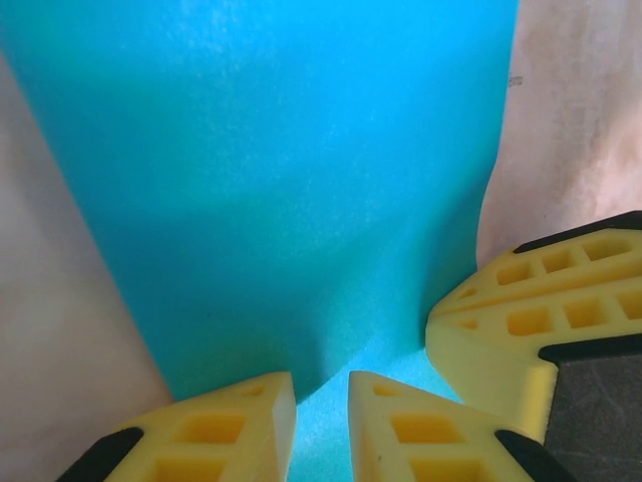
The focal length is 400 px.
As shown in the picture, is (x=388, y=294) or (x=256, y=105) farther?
(x=388, y=294)

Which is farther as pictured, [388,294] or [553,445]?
[388,294]

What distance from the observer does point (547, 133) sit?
14.0cm

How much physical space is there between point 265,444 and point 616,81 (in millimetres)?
198

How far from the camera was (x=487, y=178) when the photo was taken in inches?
4.85

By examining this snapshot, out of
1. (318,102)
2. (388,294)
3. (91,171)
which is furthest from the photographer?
(388,294)

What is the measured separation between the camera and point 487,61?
0.364 ft

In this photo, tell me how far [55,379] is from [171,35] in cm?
5.8

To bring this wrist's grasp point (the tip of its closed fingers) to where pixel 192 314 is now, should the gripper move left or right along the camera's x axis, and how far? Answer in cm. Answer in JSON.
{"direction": "left", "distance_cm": 2.4}

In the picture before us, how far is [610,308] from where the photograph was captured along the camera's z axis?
0.081 metres

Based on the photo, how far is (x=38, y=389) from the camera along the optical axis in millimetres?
62

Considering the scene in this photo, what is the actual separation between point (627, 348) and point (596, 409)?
1.3 centimetres

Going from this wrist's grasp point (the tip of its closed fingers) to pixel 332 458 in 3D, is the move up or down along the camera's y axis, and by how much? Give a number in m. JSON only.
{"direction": "down", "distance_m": 0.025}

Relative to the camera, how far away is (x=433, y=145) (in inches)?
4.14

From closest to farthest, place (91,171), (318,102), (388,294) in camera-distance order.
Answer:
(91,171), (318,102), (388,294)

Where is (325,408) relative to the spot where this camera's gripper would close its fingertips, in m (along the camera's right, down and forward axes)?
(0.002, 0.008, 0.009)

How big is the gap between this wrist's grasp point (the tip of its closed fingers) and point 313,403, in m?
0.008

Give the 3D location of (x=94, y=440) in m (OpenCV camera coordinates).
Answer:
(-0.039, 0.034, 0.069)

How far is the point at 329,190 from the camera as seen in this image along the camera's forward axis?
8.8 cm

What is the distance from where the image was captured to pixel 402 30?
0.296 feet

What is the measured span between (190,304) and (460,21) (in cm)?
9.6

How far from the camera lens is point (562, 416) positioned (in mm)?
77

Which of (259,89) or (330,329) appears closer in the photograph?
(259,89)

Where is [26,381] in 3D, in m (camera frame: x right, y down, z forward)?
(-0.045, 0.021, 0.061)

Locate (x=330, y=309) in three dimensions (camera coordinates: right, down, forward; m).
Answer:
(0.004, 0.016, 0.096)

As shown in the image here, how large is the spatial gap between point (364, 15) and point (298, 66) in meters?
0.021
